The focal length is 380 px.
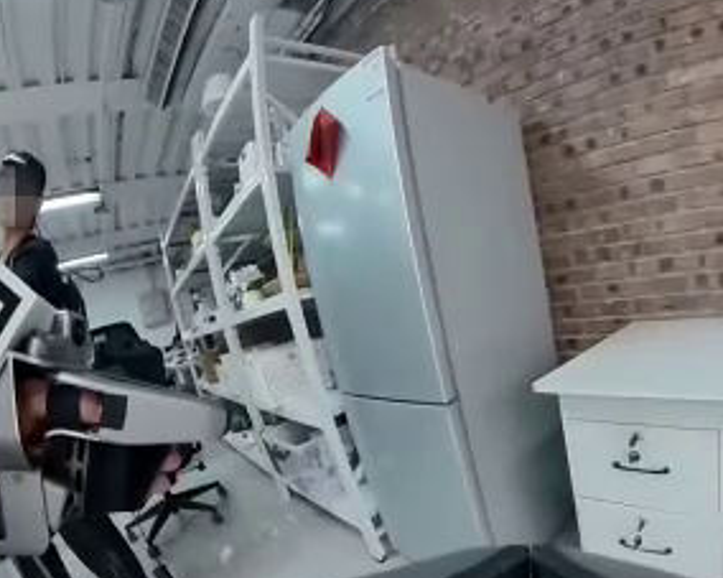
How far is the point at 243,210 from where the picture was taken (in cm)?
171.8

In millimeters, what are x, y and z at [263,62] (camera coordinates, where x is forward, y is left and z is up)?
(1357, 377, 763)

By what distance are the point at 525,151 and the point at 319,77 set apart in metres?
0.889

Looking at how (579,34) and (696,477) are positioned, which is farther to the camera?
(579,34)

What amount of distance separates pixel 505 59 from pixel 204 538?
2.578 meters

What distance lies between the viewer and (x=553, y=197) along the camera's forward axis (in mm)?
1167

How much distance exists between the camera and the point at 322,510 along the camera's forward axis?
185.3 cm

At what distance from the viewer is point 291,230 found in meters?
1.503

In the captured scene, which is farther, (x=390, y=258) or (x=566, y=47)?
(x=566, y=47)

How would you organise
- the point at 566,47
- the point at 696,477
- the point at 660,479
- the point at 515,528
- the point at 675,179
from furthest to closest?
the point at 566,47
the point at 515,528
the point at 675,179
the point at 660,479
the point at 696,477

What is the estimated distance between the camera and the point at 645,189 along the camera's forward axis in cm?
89.6

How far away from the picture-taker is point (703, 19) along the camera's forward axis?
685 mm

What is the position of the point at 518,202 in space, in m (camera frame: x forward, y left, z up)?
(1.131, -0.459, 0.282)

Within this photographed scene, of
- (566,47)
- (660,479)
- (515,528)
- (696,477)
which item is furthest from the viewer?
(566,47)

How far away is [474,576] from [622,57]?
133.0 centimetres

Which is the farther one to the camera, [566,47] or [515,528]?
[566,47]

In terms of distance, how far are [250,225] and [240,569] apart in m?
1.543

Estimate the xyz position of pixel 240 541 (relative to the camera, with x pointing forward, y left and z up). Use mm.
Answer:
(1790, 692, -1182)

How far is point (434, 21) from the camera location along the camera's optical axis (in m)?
1.532

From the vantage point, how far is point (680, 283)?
826 millimetres

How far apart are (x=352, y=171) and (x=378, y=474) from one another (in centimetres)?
91.4

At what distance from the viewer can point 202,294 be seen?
149.19 inches

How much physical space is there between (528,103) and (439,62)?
505mm
